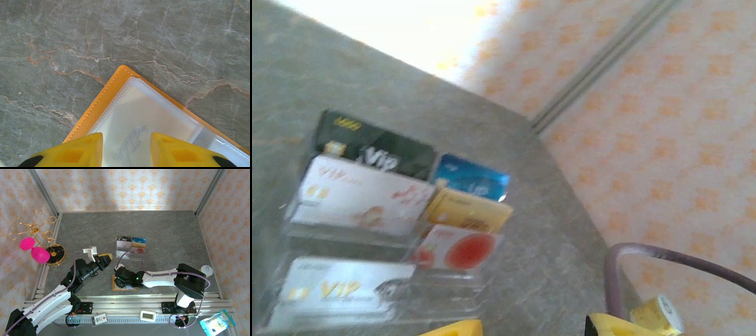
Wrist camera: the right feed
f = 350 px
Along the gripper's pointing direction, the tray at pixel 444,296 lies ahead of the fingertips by 21.2 centimetres.
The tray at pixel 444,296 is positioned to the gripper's left.
